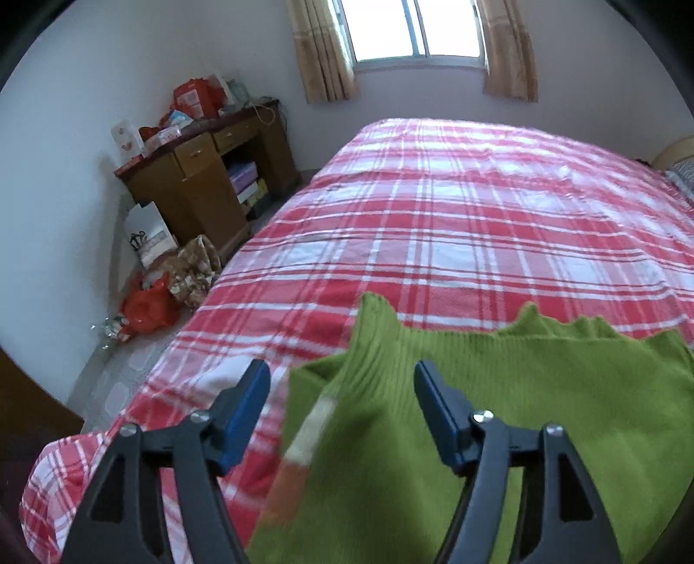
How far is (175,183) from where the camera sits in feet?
3.375

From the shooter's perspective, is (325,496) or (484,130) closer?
(325,496)

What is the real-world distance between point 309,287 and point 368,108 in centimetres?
182.6

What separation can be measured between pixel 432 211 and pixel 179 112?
1712 millimetres

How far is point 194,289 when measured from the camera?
1135 millimetres

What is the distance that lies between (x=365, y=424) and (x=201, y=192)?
4.464 ft

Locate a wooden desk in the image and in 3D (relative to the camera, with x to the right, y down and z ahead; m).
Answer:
(208, 173), at (-0.664, -0.643, 1.144)

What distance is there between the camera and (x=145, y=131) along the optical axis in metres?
1.024

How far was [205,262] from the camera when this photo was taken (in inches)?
46.48

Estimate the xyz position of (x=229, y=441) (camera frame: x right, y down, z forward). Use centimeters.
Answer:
(-3.4, 4.5, 6.9)

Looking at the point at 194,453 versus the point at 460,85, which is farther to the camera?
the point at 460,85

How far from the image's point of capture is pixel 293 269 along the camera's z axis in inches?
10.82

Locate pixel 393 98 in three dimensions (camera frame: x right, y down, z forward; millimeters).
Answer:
(383, -1356, 1404)

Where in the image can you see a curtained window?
(412, 31)

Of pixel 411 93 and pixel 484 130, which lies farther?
pixel 411 93

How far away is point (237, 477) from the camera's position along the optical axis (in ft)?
0.427

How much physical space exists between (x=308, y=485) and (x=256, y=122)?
1.877 m

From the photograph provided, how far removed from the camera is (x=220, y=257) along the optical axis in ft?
4.271

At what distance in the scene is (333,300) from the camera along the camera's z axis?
0.757 feet

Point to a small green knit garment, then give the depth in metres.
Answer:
[498, 390], 0.140 metres
